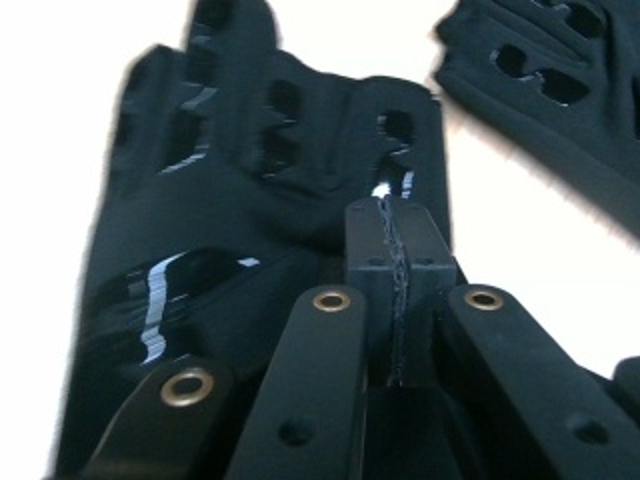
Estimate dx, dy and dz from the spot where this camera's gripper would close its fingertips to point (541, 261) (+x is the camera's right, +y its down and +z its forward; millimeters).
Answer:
(48, 0, 13)

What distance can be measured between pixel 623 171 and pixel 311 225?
98mm

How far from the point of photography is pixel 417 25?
15.8 centimetres

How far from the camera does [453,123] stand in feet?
0.47

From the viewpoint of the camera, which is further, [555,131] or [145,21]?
[145,21]

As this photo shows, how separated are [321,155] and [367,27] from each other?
0.07 m

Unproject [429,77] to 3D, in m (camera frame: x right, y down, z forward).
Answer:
(0.038, -0.057, 0.148)

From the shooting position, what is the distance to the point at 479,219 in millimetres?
129

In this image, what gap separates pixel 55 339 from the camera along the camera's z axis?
0.373ft

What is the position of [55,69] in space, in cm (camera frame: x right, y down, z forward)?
(-8.6, -5.6, 14.6)

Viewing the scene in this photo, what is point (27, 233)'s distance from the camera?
12.5 cm

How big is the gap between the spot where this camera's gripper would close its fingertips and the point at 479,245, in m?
0.03

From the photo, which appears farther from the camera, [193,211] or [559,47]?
[559,47]

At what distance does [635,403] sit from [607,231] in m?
0.09

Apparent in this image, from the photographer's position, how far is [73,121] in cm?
13.8

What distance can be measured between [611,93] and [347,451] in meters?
0.14

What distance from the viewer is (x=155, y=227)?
0.10 meters

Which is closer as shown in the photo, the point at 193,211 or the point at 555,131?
the point at 193,211

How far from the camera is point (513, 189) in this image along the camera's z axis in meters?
0.13

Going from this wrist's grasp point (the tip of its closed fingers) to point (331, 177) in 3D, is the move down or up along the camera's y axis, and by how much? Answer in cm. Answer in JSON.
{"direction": "up", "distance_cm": 2.3}

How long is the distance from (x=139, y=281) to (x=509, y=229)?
4.05 inches

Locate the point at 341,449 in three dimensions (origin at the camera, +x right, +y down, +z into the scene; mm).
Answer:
(2, 23, 48)

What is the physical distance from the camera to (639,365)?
0.191 ft

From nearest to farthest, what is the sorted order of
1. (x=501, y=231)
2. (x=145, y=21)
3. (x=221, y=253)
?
(x=221, y=253)
(x=501, y=231)
(x=145, y=21)

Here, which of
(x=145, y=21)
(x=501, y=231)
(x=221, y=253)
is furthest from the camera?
(x=145, y=21)

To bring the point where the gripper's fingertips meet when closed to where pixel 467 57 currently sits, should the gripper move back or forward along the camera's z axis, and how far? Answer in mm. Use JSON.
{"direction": "forward", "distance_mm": 29}

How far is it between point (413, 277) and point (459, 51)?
0.321 feet
